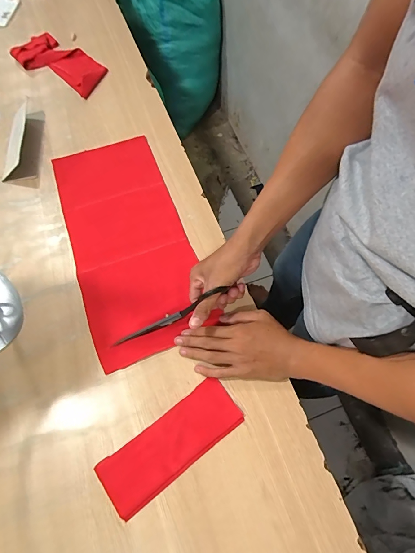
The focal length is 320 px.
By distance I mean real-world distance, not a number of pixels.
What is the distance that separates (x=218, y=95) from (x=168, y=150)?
1310mm

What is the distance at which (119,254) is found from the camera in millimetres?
613

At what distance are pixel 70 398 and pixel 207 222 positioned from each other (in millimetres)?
394

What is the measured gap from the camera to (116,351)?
1.743 ft

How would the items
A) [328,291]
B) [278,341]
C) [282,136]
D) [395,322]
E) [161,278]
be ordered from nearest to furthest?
[395,322]
[328,291]
[278,341]
[161,278]
[282,136]

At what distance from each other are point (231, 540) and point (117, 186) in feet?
2.12

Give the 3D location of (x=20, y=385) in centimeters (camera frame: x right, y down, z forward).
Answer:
(-30.0, 17.5, 52.2)

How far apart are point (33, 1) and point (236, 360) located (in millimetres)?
1290

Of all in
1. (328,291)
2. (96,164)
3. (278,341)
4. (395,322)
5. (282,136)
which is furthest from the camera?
(282,136)

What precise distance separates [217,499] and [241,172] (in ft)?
5.03

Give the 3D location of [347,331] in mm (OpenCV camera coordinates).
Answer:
(171, 67, 396)

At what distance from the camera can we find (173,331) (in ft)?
1.77

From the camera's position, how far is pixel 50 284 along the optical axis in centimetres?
59.0

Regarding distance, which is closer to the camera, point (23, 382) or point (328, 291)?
point (328, 291)

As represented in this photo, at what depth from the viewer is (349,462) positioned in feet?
3.68

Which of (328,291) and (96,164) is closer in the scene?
(328,291)

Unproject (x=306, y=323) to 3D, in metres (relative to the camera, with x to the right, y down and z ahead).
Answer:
(0.151, 0.072, 0.492)

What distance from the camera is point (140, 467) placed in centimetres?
46.0

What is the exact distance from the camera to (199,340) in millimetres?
524

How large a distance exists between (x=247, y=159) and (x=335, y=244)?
1473mm

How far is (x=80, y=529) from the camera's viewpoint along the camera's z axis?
436 millimetres

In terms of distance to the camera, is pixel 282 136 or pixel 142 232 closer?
pixel 142 232

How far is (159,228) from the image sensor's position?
646 mm
